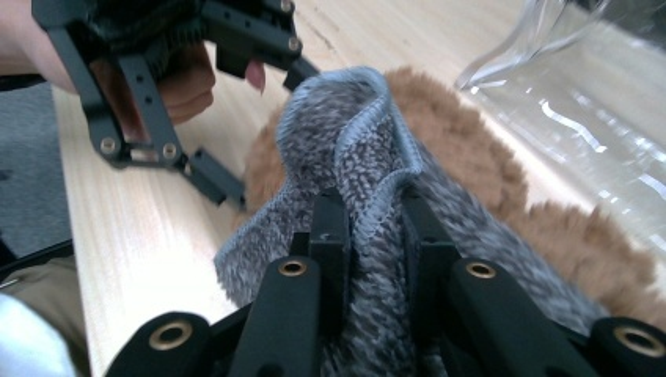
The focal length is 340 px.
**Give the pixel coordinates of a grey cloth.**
(362, 148)

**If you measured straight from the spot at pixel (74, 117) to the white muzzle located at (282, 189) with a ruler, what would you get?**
I don't see the white muzzle anywhere in the frame.

